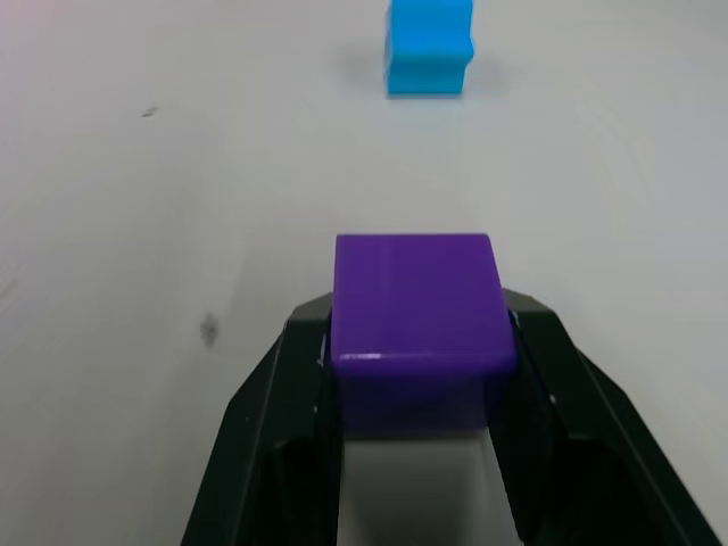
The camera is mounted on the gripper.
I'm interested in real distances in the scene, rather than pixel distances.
Operator: What's the straight distance from pixel [464, 400] over to pixel [572, 348]? Use a full sentence.
Robot: distance from pixel [464, 400] to pixel [572, 348] is roughly 1.8 cm
Operator: Please report the distance between the lens and pixel [464, 400]. Use a full sentence.
Robot: The distance between the lens and pixel [464, 400] is 7.0 cm.
Operator: Quick one: depth of pixel [406, 408]? Use a full sentence.
Robot: Pixel [406, 408] lies at roughly 7.1 cm from the camera.
Operator: Figure out the depth difference between pixel [462, 75] and the closer pixel [572, 348]
Use a full sentence.
Robot: From the viewpoint, pixel [462, 75] is farther than pixel [572, 348] by approximately 9.8 cm.
Operator: Tell me the distance from the viewpoint to pixel [228, 346]. Use a full sentence.
Robot: Pixel [228, 346] lies at roughly 10.0 cm from the camera.
Operator: Give me the range from the camera to pixel [341, 358]. Use a full sentence.
Robot: From the lens, pixel [341, 358] is about 6.6 cm away.
Operator: From this vantage point, how far off is pixel [373, 504]? Use a full sentence.
Robot: The depth of pixel [373, 504] is 7.8 cm.
Operator: Estimate how far pixel [228, 346] lies from pixel [462, 75] in the physical scene. Use a full sentence.
Robot: The real-world distance between pixel [462, 75] and pixel [228, 346] is approximately 12.7 cm.
